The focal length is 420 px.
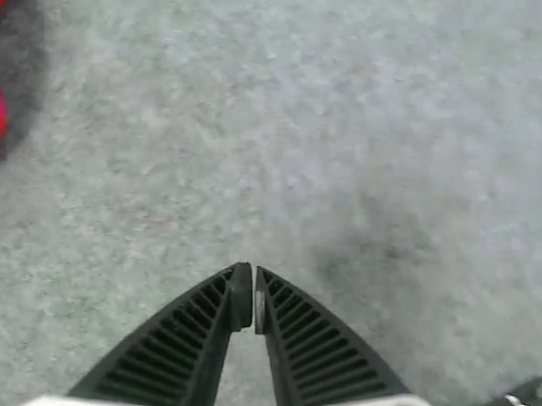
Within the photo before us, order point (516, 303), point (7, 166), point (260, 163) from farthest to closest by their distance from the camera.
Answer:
point (516, 303) > point (260, 163) > point (7, 166)

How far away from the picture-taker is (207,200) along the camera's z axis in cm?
24.7

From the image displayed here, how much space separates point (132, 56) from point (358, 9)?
0.496ft

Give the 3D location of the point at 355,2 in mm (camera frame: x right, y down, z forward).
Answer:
(57, -135, 286)

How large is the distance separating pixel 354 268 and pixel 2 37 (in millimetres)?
237

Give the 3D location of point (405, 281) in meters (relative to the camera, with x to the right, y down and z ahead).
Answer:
(0.090, 0.053, 0.282)

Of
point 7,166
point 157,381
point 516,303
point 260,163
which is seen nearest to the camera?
point 157,381

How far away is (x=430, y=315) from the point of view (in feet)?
0.94

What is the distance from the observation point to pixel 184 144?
9.66 inches

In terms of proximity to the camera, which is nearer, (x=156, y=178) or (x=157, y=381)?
(x=157, y=381)

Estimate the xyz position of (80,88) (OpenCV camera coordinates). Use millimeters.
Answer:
(-103, -61, 231)

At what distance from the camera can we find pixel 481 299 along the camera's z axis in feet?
0.98

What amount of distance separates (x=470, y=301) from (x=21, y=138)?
29.7 centimetres

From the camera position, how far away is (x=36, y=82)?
0.739 ft

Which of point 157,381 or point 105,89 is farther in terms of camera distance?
point 105,89

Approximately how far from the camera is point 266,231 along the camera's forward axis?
25.6cm

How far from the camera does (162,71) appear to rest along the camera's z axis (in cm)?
24.4

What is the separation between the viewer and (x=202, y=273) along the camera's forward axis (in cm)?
24.4

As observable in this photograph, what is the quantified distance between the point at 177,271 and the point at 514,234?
0.800ft

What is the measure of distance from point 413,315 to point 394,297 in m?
0.02

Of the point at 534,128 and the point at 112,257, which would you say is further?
the point at 534,128

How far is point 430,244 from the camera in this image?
0.29m

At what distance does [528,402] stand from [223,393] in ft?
0.69
